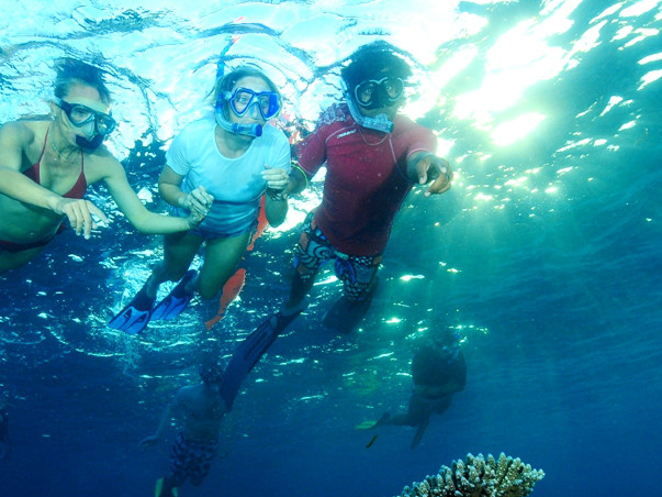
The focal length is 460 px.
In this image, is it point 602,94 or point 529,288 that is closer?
point 602,94

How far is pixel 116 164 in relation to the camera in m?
6.83

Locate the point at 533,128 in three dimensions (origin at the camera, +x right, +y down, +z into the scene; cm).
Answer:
(456, -271, 1180)

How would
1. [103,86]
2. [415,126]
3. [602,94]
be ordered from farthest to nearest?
[602,94] > [415,126] > [103,86]

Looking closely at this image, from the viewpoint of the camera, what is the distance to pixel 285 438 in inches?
1717

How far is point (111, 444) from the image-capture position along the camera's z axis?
38.1 m

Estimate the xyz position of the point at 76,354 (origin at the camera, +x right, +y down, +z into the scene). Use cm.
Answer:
(-1155, 479, 1922)

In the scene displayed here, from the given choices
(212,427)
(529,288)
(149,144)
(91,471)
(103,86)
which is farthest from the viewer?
(91,471)

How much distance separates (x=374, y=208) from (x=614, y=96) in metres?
7.32

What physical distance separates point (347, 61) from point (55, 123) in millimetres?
4906

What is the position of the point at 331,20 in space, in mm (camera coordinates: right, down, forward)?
(-79, -3589, 7832)

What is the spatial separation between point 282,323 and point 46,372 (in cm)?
1718

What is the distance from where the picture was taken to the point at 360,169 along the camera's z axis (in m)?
7.19

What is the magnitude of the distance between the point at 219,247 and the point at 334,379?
2197 centimetres

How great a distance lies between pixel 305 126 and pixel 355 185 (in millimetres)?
2673

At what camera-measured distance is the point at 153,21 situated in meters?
7.20

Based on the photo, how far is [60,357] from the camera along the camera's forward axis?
19.3 metres

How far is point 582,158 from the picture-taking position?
44.0ft

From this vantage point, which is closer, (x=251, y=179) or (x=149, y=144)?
(x=251, y=179)

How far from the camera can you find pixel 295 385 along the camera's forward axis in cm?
2791

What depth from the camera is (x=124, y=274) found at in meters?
13.7

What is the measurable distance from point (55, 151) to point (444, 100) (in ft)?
24.9
